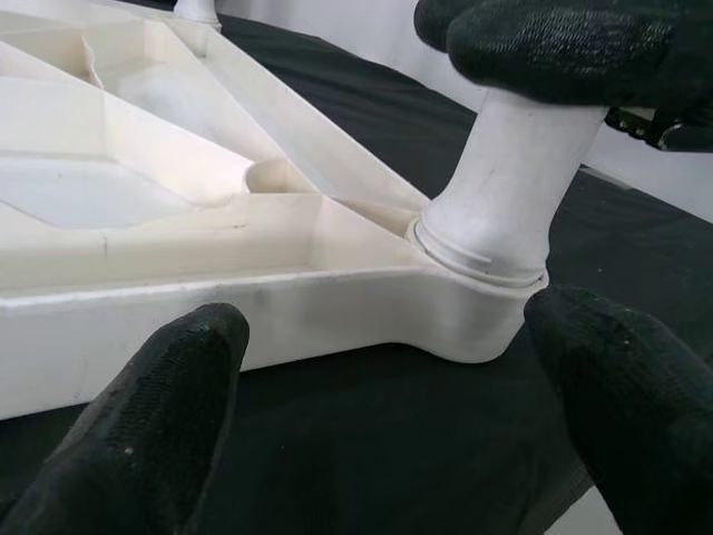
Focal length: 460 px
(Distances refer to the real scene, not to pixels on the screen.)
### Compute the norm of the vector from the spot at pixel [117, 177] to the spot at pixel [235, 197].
approx 0.101 m

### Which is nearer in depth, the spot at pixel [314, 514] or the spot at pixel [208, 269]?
The spot at pixel [314, 514] sits closer.

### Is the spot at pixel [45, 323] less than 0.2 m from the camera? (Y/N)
Y.

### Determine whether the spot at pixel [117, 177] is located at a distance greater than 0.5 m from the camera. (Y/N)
N.

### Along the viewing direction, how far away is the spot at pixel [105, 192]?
I'd say 0.215 m.

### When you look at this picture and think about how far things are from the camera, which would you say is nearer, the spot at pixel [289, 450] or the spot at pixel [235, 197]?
The spot at pixel [289, 450] is closer.

